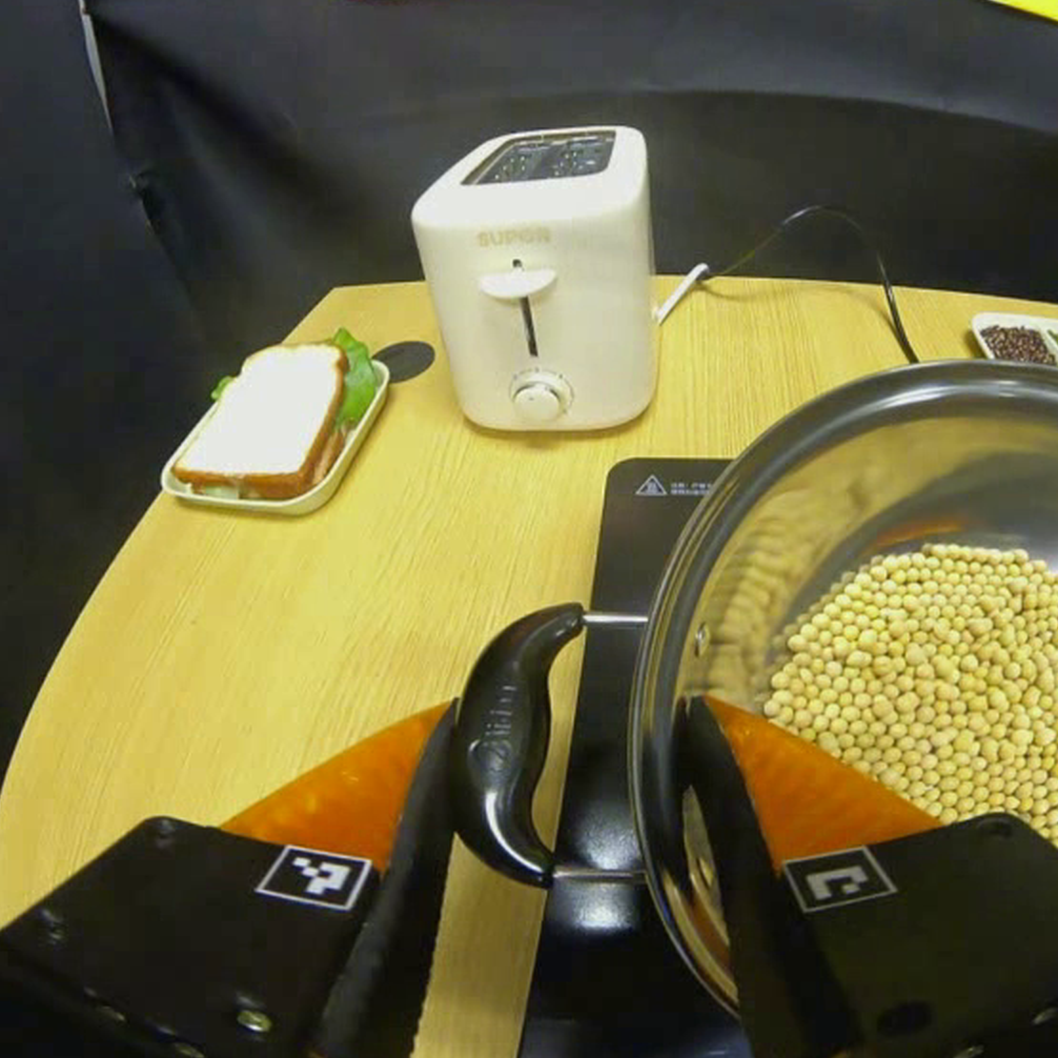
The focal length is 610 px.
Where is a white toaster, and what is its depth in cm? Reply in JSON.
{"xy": [538, 212], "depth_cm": 25.7}
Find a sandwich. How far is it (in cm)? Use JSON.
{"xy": [292, 403], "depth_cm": 33.0}
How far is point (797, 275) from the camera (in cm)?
54.6
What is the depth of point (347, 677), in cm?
23.9
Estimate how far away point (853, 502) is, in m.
0.191
